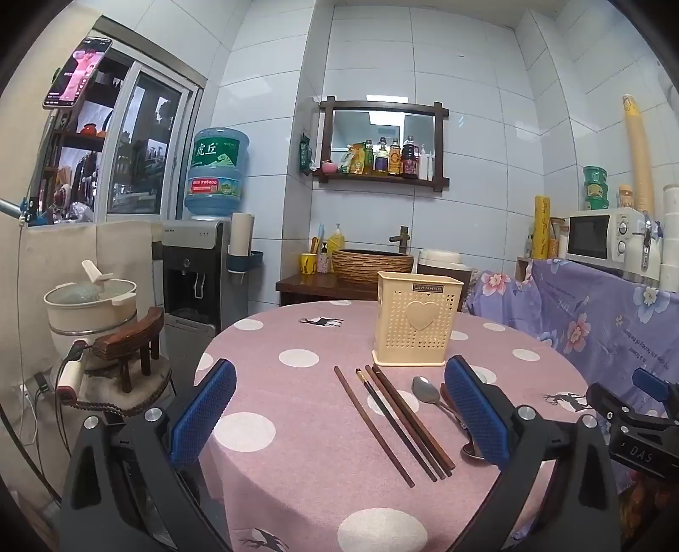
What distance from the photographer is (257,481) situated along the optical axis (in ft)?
0.583

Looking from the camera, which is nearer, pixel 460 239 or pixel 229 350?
pixel 229 350

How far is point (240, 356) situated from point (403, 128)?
1.487 meters

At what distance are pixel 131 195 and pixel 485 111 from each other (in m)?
1.978

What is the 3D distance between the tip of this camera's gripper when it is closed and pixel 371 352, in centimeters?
37.0

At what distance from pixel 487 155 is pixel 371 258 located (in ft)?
3.393

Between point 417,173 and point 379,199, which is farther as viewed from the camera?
point 379,199

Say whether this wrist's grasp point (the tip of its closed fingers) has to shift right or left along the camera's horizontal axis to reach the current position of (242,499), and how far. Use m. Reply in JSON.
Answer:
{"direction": "left", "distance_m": 0.085}

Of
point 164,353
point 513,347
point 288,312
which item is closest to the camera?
point 513,347

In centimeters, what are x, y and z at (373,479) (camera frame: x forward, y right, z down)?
(19.4, 3.1, 18.3)

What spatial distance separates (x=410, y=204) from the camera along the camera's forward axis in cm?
138.7

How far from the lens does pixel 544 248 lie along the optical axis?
107.4 centimetres

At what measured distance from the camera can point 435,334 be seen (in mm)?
421

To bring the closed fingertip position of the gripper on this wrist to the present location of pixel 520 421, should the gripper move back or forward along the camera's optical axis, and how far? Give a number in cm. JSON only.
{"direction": "back", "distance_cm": 7.2}

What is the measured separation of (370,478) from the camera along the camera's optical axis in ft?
0.640

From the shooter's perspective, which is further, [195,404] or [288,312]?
[288,312]

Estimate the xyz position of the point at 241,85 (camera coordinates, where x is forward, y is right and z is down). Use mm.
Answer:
(1023, -530, -1070)

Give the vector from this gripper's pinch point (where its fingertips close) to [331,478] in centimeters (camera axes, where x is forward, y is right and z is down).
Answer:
(6.3, -0.8, 14.5)

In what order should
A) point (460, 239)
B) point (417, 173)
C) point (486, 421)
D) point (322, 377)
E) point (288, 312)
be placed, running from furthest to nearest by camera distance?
point (460, 239) → point (417, 173) → point (288, 312) → point (322, 377) → point (486, 421)

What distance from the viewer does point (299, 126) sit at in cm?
111.1

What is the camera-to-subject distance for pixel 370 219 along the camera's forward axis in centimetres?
143.9

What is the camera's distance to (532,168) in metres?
1.192

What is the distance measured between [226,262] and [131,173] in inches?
24.51

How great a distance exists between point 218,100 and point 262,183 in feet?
2.100

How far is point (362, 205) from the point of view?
1433mm

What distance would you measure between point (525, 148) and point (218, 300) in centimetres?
191.4

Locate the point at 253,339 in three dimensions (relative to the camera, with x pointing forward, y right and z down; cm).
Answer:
(49.4, -17.4, 11.0)
